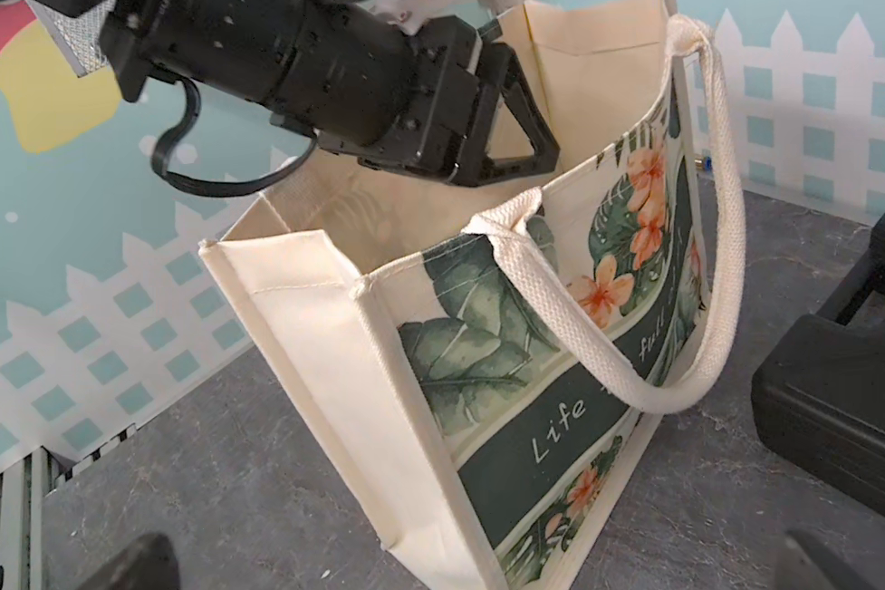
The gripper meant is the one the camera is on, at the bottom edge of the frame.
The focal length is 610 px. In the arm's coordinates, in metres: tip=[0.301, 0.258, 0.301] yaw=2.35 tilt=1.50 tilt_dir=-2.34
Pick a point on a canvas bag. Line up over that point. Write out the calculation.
Canvas bag: at (338, 386)
Going straight down, the gripper lands: below the image
Error right in the image ≈ -0.109 m
Error up in the image ≈ 0.178 m
Image right, in the arm's axes = (cos(yaw), sin(yaw)) = (cos(2.35), sin(2.35)) = (-0.703, 0.711)
Image up, in the arm's axes = (-sin(yaw), cos(yaw)) = (-0.711, -0.703)
Move = error right × image right + error up × image up = -0.109 × (-0.703, 0.711) + 0.178 × (-0.711, -0.703) = (-0.050, -0.203) m
New position = tip + move = (0.301, 0.258) + (-0.050, -0.203) = (0.251, 0.055) m
Distance to move = √((-0.050)² + (-0.203)²) = 0.209 m
Lined up before the move (within 0.02 m)? 0.209 ≥ 0.02, so no
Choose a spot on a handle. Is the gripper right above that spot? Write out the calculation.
Handle: at (731, 236)
Going straight down, the gripper lands: below the image
Error right in the image ≈ 0.112 m
Error up in the image ≈ 0.246 m
Image right, in the arm's axes = (cos(yaw), sin(yaw)) = (cos(2.35), sin(2.35)) = (-0.703, 0.711)
Image up, in the arm's axes = (-sin(yaw), cos(yaw)) = (-0.711, -0.703)
Move = error right × image right + error up × image up = 0.112 × (-0.703, 0.711) + 0.246 × (-0.711, -0.703) = (-0.254, -0.093) m
New position = tip + move = (0.301, 0.258) + (-0.254, -0.093) = (0.047, 0.165) m
Distance to move = √((-0.254)² + (-0.093)²) = 0.270 m
Lined up (within 0.02 m)? 0.270 ≥ 0.02, so no
